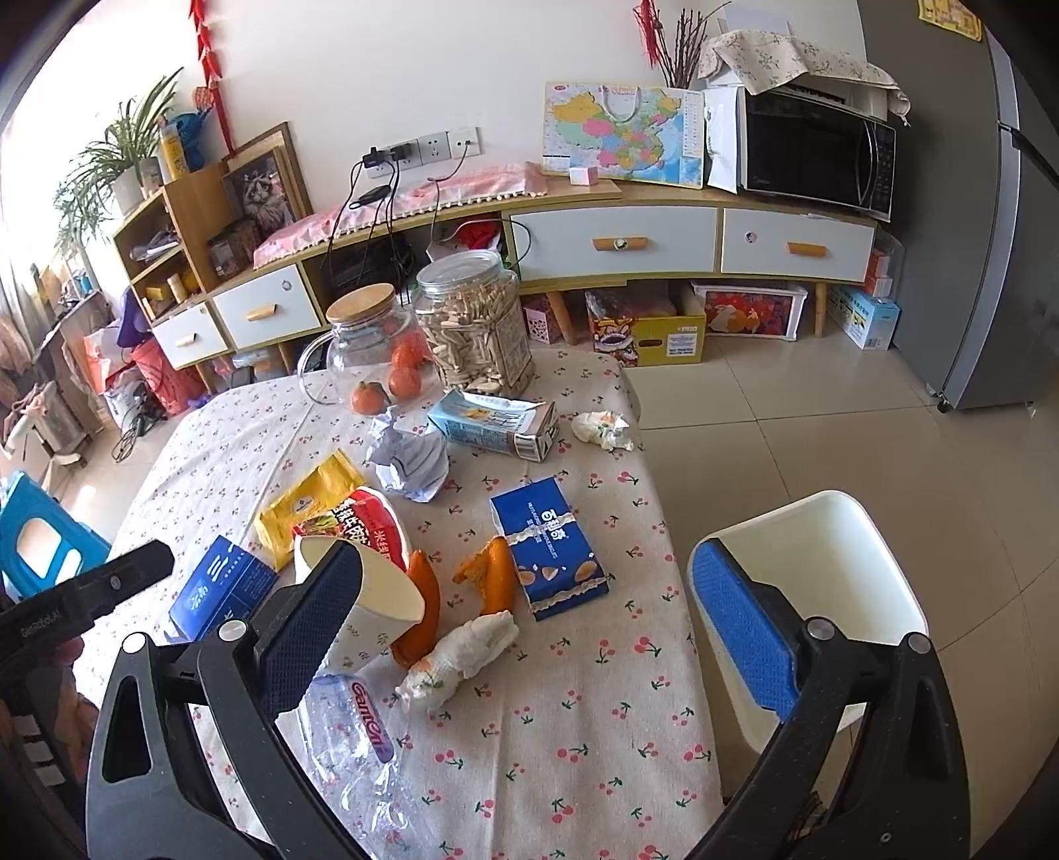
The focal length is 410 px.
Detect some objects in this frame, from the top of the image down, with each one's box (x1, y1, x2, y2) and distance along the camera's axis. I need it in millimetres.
1. clear jar: [414, 251, 533, 398]; 367 mm
2. clear jar: [297, 284, 430, 415]; 421 mm
3. crumpled white tissue: [365, 407, 449, 503]; 339 mm
4. crumpled white tissue: [571, 411, 635, 452]; 367 mm
5. yellow plastic wrapper: [255, 451, 366, 571]; 377 mm
6. dark blue box: [491, 478, 609, 620]; 274 mm
7. white trash bin: [691, 490, 929, 753]; 374 mm
8. white paper cup: [295, 536, 425, 674]; 211 mm
9. dark blue box: [169, 537, 277, 640]; 266 mm
10. crumpled white tissue: [395, 611, 519, 712]; 221 mm

